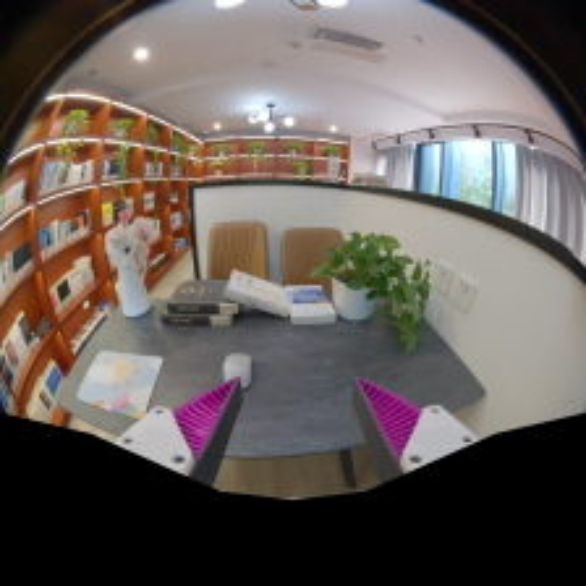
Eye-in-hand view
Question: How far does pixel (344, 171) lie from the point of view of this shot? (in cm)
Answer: approx. 433 cm

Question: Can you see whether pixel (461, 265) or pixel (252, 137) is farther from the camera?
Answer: pixel (252, 137)

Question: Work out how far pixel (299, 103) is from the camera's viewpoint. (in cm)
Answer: approx. 224 cm

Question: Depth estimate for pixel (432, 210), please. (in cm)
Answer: approx. 66 cm

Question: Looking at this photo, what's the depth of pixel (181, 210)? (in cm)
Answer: approx. 366 cm

